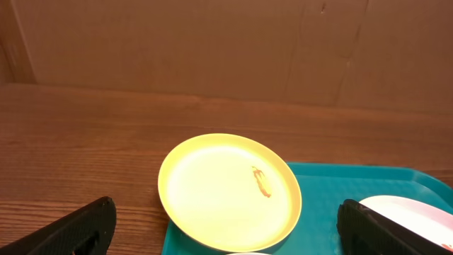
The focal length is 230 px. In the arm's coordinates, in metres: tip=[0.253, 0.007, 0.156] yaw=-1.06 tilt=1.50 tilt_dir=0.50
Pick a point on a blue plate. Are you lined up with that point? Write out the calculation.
Blue plate: at (333, 183)
Going straight down, the gripper lands: below the picture
Error right in the picture ~ 0.182 m
Error up in the picture ~ 0.202 m
Picture right, in the arm's axes = (cos(yaw), sin(yaw)) = (cos(-1.06), sin(-1.06)) = (0.489, -0.872)
Picture up, in the arm's axes = (-sin(yaw), cos(yaw)) = (0.872, 0.489)
Move = error right * picture right + error up * picture up = 0.182 * (0.489, -0.872) + 0.202 * (0.872, 0.489) = (0.265, -0.060) m
Target = tip + move = (0.253, 0.007) + (0.265, -0.060) = (0.518, -0.053) m
Length of the move = sqrt(0.265**2 + (-0.060)**2) = 0.272 m
Lined up (within 0.02 m)? 0.272 >= 0.02, so no
